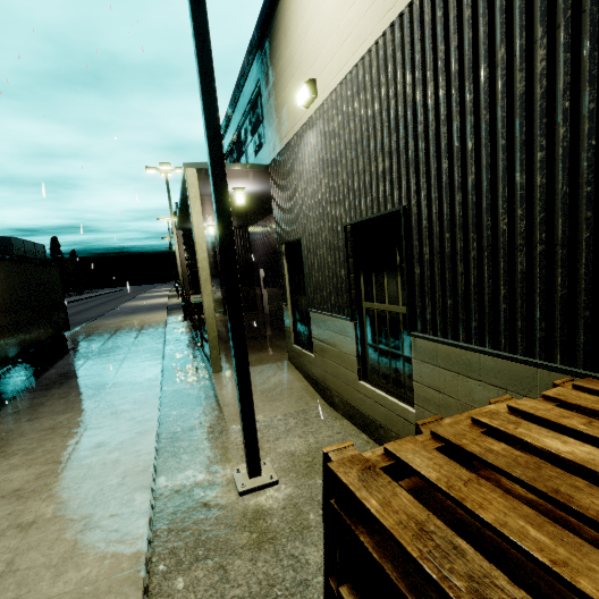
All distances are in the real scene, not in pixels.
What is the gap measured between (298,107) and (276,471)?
6277mm

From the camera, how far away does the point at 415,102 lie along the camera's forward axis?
12.7ft

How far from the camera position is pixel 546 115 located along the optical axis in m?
2.56

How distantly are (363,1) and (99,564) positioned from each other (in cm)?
677

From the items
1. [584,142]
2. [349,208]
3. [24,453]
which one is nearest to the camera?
[584,142]

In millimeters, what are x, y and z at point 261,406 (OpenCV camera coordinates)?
(-758, 2213, 7375)

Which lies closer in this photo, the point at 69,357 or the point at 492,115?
the point at 492,115

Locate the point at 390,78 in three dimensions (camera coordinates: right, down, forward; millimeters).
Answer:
(1055, -2498, 4224)

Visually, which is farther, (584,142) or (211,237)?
(211,237)

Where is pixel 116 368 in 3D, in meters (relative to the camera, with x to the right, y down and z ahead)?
(-5.62, 2.16, 11.47)

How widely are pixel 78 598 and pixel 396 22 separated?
6311 millimetres

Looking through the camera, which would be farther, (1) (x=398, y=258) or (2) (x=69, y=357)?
(2) (x=69, y=357)

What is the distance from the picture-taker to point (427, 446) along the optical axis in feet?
5.49

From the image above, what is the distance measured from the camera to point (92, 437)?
638 centimetres

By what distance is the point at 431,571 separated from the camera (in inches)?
39.0

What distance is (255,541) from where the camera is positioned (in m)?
3.74

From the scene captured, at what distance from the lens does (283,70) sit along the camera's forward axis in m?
7.50

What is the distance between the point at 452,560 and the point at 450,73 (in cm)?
381

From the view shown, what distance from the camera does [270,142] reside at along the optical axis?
8851mm

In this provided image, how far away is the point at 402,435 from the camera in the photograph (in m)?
4.77

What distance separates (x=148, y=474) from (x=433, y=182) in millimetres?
5096

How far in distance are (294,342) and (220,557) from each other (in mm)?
5814

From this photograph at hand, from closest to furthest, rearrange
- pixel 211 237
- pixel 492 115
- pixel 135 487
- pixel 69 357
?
pixel 492 115 < pixel 135 487 < pixel 69 357 < pixel 211 237
